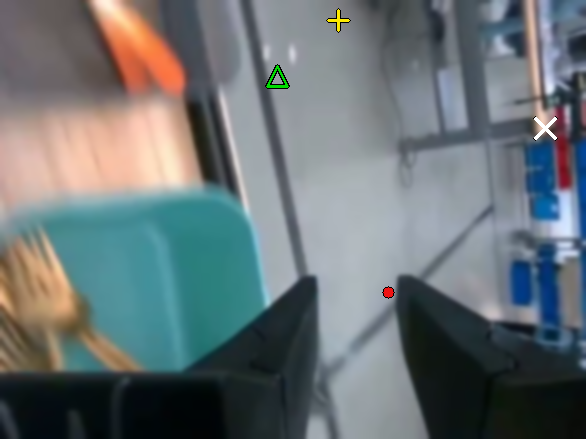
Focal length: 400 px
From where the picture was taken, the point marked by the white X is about 1.97 m away.
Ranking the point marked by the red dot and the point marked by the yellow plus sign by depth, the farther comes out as the point marked by the red dot.
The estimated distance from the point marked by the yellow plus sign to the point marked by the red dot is 1.54 m.
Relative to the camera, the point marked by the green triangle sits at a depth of 1.67 m.
